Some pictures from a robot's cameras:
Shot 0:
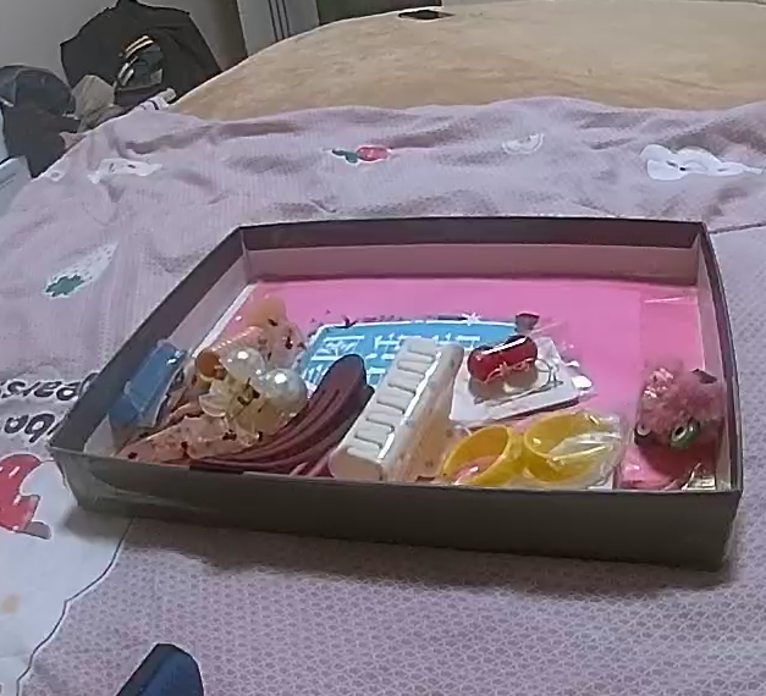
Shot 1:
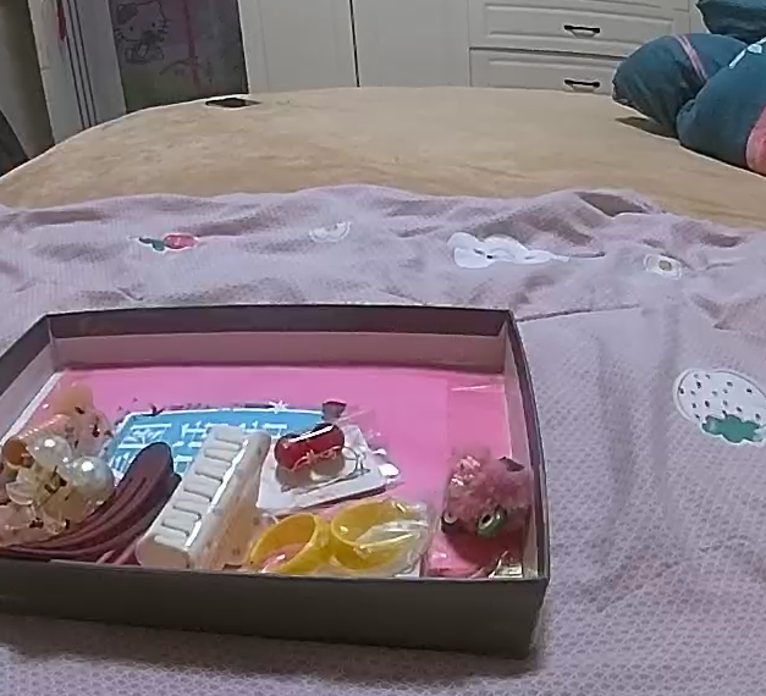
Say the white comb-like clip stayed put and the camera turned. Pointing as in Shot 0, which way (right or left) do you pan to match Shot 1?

right

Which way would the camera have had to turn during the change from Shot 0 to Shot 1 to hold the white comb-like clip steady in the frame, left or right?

left

